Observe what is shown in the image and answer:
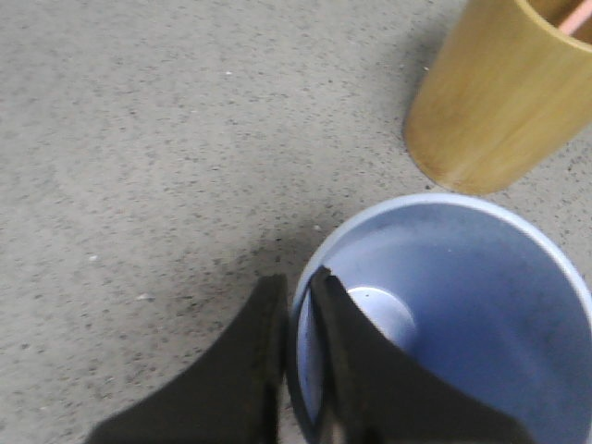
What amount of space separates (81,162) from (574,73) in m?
0.250

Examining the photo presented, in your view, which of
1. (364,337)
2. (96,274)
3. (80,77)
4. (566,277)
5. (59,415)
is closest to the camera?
(364,337)

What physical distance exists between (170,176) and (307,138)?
86 millimetres

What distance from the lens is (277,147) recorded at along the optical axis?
0.279 metres

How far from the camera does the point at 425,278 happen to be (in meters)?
0.175

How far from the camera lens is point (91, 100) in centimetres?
28.4

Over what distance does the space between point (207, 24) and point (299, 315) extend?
0.831 ft

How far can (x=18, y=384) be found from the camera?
0.223 meters

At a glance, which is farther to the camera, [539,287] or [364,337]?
[539,287]

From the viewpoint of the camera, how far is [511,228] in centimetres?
12.9

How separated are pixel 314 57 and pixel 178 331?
0.192 metres

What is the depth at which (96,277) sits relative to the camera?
24.4 cm

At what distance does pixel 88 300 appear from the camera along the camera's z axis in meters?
0.240

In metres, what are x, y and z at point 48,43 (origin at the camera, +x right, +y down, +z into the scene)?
(-0.162, -0.103, 0.298)

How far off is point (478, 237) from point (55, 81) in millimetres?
269

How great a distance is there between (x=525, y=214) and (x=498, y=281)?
14.3 centimetres

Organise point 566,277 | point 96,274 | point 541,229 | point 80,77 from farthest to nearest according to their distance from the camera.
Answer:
point 80,77
point 541,229
point 96,274
point 566,277

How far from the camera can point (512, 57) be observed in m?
0.172

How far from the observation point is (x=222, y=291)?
0.804ft

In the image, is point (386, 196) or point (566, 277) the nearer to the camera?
point (566, 277)

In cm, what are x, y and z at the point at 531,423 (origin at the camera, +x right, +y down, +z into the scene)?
(6.5, 6.2, 12.7)

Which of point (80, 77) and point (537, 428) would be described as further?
point (80, 77)

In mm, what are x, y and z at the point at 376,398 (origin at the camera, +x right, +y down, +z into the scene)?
(11, 29, 66)
